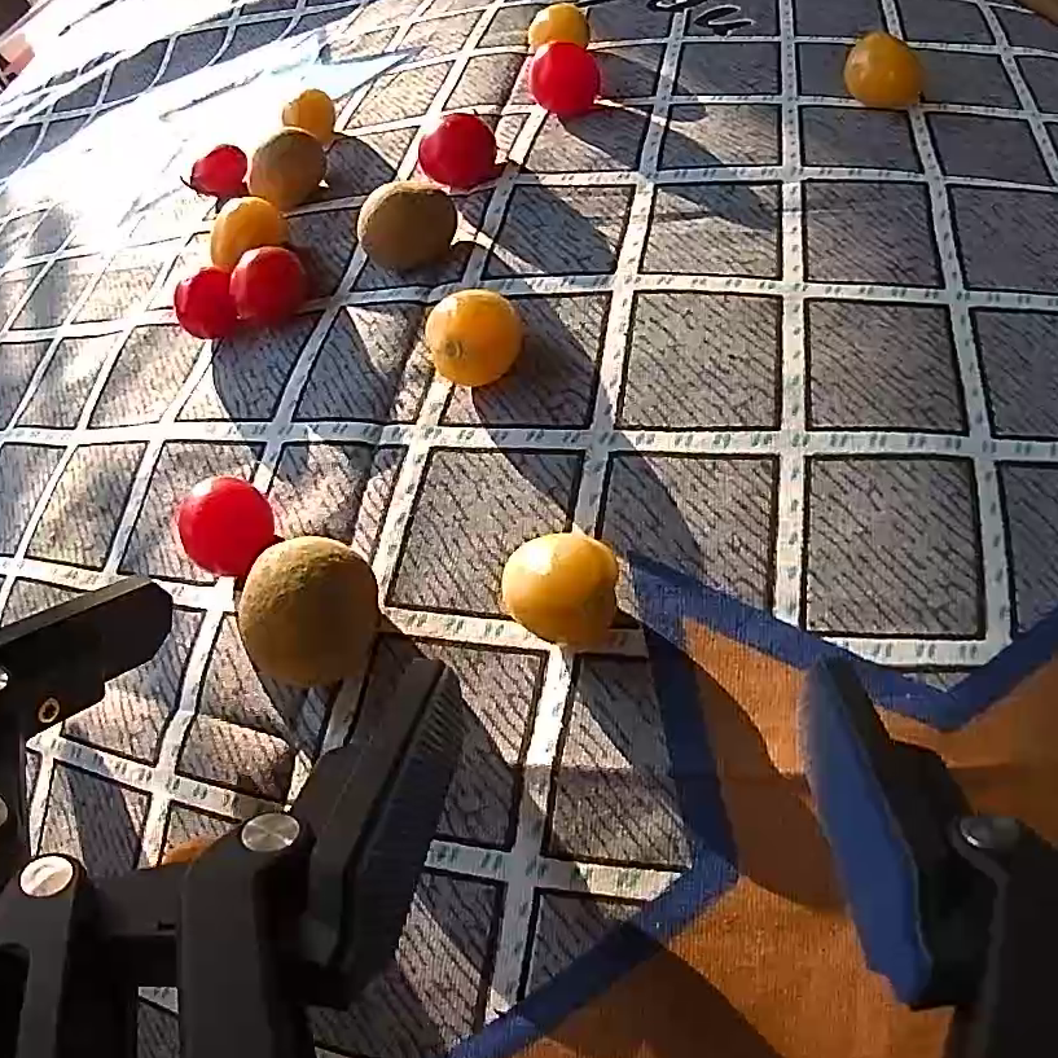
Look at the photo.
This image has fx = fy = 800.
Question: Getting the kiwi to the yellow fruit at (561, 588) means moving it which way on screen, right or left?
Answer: right

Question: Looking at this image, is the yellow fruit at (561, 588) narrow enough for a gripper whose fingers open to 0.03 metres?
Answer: yes

